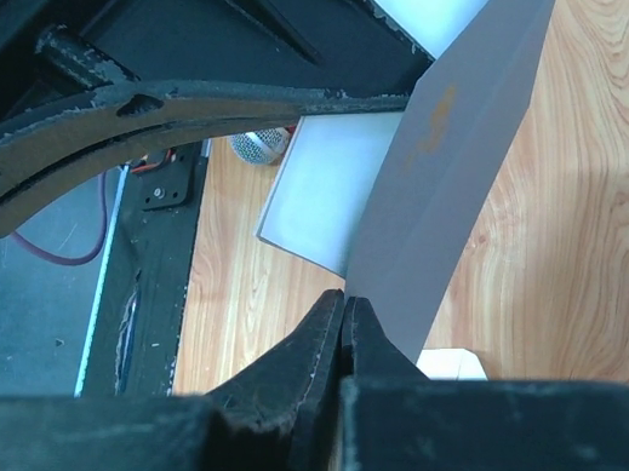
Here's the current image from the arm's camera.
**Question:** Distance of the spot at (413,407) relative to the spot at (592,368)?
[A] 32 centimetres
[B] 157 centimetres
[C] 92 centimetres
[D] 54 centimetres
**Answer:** [A] 32 centimetres

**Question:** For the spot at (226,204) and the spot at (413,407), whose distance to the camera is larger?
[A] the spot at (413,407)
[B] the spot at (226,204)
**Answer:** [B] the spot at (226,204)

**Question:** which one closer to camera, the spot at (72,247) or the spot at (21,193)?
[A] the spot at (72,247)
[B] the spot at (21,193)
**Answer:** [B] the spot at (21,193)

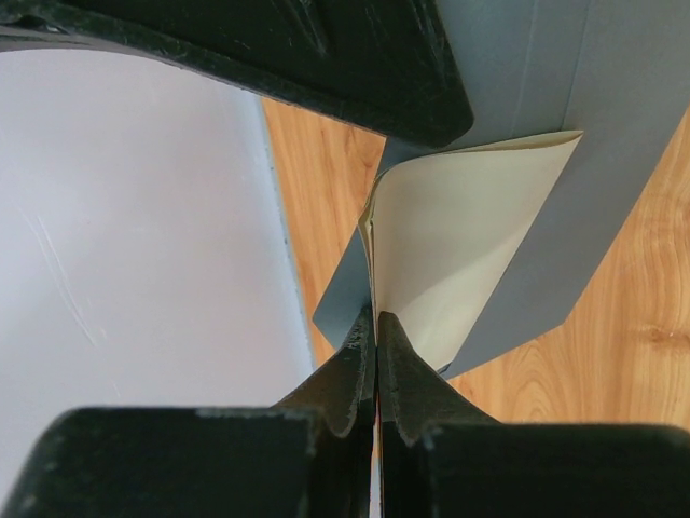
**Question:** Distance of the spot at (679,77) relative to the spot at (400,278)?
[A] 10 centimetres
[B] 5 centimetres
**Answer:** [A] 10 centimetres

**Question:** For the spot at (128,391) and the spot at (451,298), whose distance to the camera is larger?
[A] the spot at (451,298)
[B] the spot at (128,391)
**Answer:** [B] the spot at (128,391)

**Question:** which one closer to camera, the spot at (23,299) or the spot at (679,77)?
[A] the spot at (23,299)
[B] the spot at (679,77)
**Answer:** [B] the spot at (679,77)

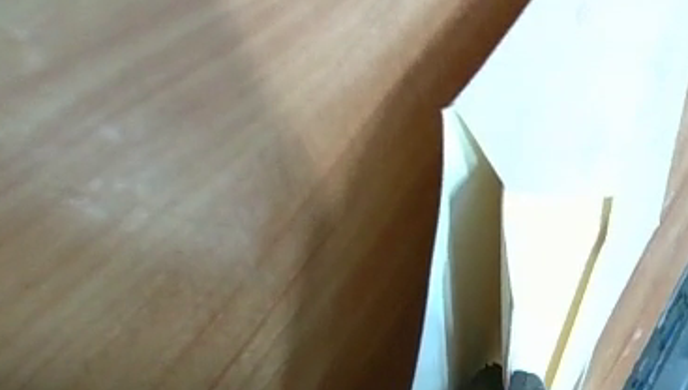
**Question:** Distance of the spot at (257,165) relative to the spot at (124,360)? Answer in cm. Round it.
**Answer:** 2 centimetres

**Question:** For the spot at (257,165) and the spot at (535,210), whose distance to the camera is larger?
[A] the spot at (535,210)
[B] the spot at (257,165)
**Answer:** [A] the spot at (535,210)

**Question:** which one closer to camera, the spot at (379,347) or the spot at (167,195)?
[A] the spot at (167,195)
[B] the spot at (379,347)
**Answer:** [A] the spot at (167,195)

